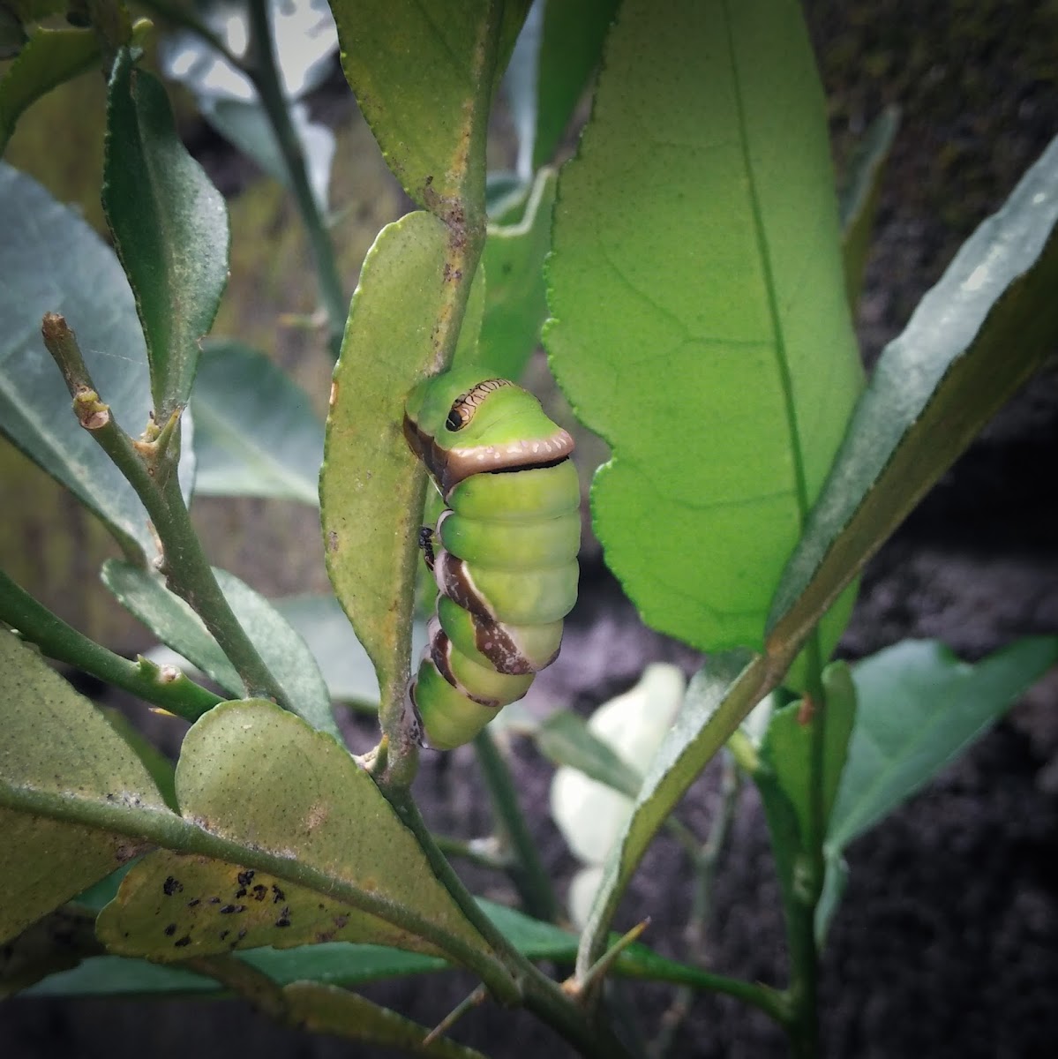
<question>How long is the large green leaf at 378,439 please? Answer in a sentence.</question>
<answer>I'd guess 4.6 cm.</answer>
<question>Estimate the physical length of the plant stem at 161,509 from the picture. Tell me briefly.</question>
<answer>Around 4.4 cm long.</answer>
<question>How wide is the caterpillar body segment where the fingers would close on it? Answer in a sentence.</question>
<answer>It's about 1.6 cm across.</answer>
<question>Width across the plant stem at 161,509, please. Tell me briefly.</question>
<answer>Best guess: 0.3 cm.</answer>
